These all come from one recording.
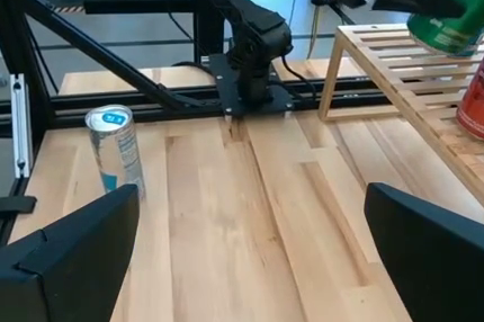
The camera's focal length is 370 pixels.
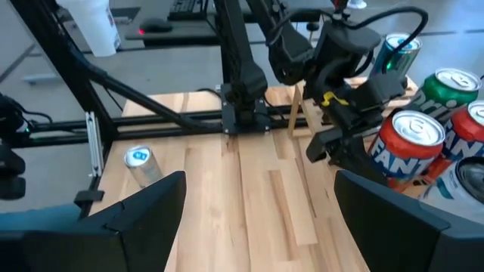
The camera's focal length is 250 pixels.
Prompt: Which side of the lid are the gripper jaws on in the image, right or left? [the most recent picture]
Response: left

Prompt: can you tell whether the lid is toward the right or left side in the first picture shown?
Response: left

